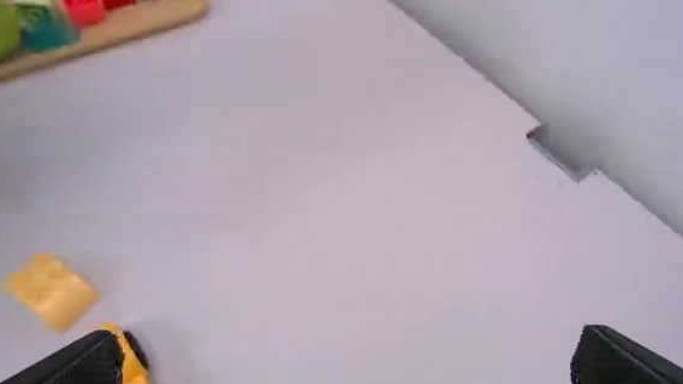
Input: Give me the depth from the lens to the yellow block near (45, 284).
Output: 30.6 cm
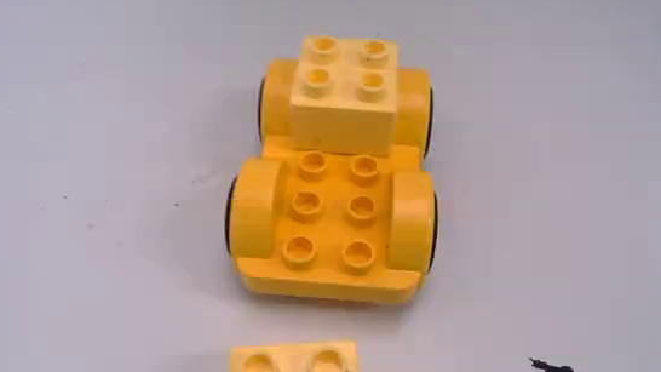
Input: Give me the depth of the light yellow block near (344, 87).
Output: 14.2 cm
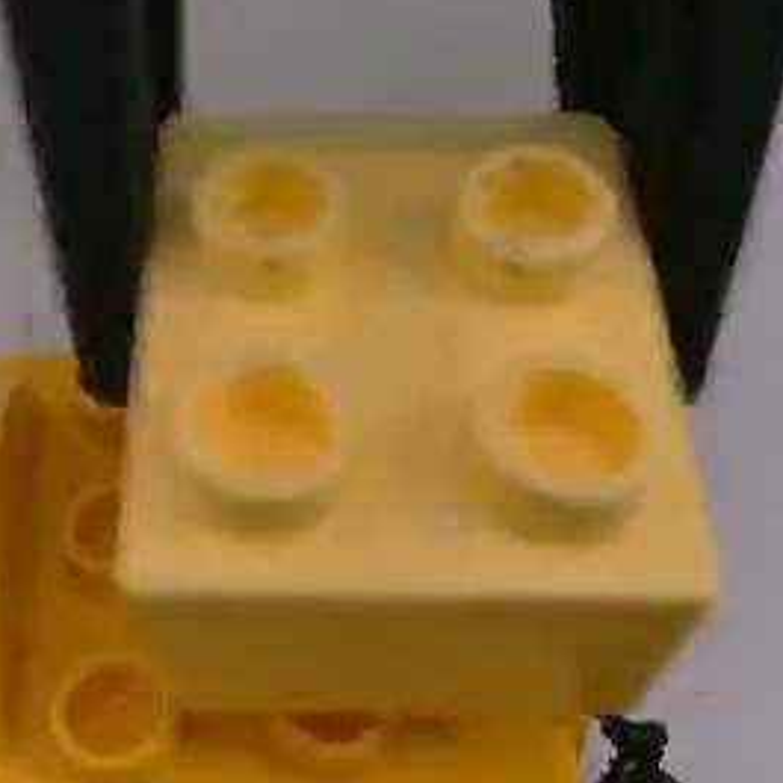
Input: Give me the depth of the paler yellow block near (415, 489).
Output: 6.4 cm
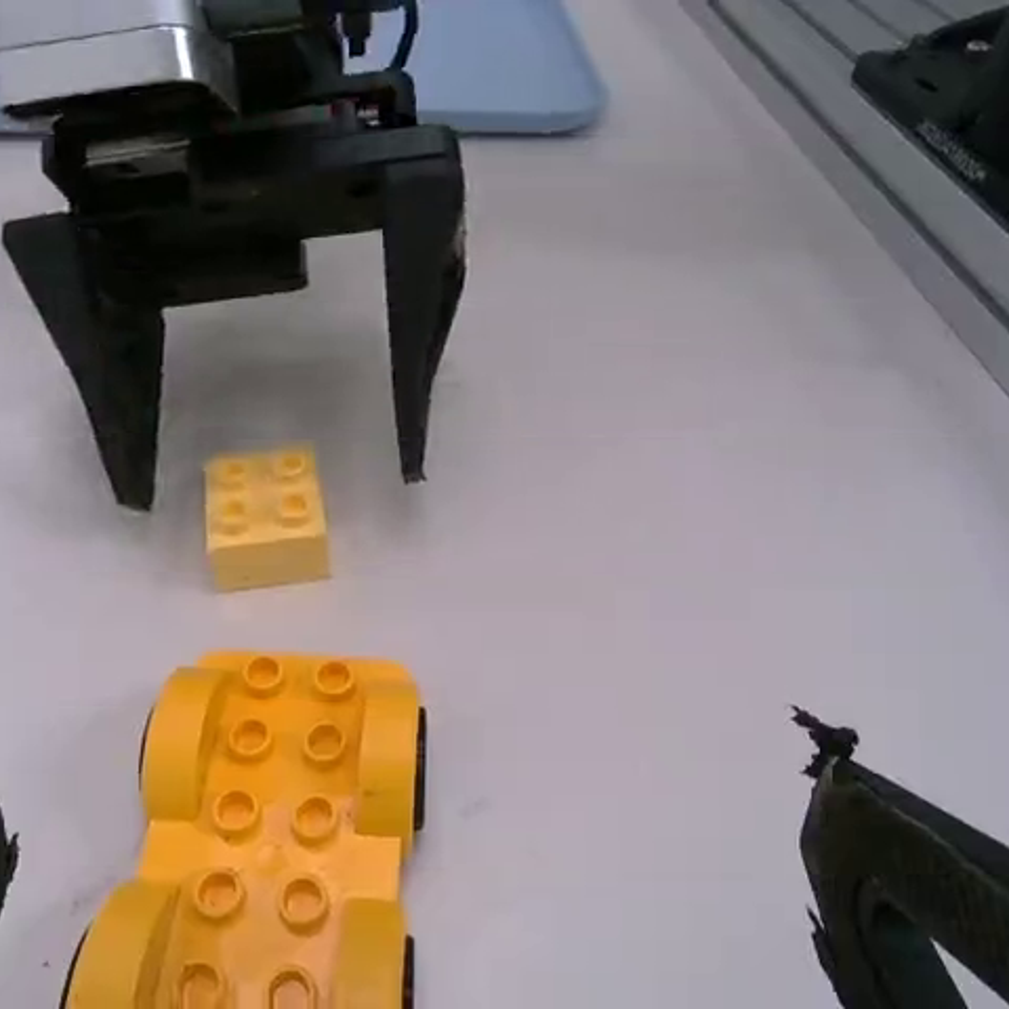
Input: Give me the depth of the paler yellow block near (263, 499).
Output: 22.9 cm
